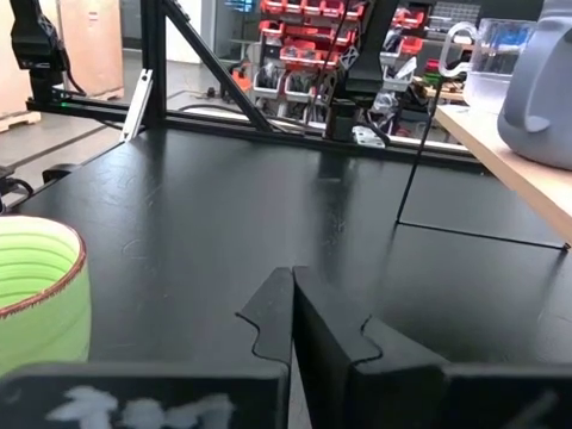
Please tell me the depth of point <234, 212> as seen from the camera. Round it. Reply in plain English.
The estimated depth of point <234, 212> from the camera is 46 centimeters.
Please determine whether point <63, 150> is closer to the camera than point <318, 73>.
No.
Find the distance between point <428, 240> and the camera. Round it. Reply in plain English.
Along the camera's viewing axis, point <428, 240> is 46 centimeters out.
